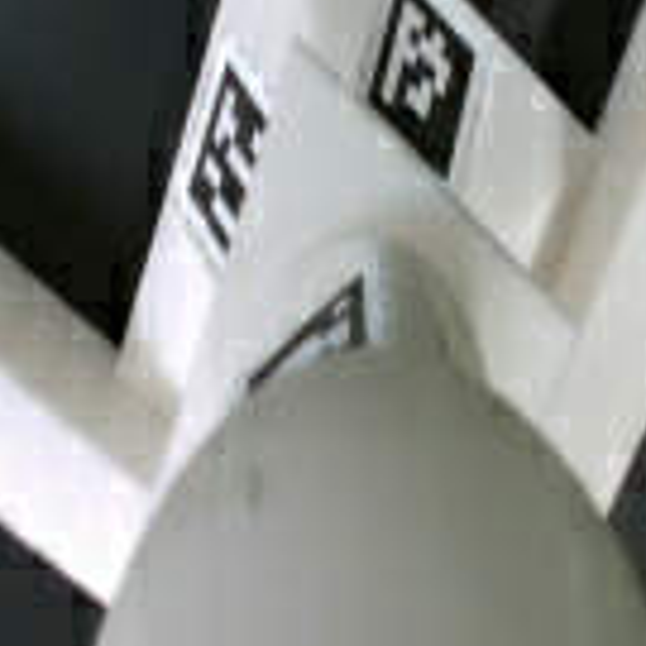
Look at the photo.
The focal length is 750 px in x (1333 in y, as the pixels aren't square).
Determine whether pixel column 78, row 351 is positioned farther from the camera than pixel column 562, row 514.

Yes

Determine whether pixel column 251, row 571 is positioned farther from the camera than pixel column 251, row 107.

No

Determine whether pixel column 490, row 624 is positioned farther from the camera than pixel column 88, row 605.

No

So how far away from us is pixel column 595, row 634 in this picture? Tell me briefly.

Roughly 6.6 cm.

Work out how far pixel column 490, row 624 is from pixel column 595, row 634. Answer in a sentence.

That's roughly 1.1 cm.

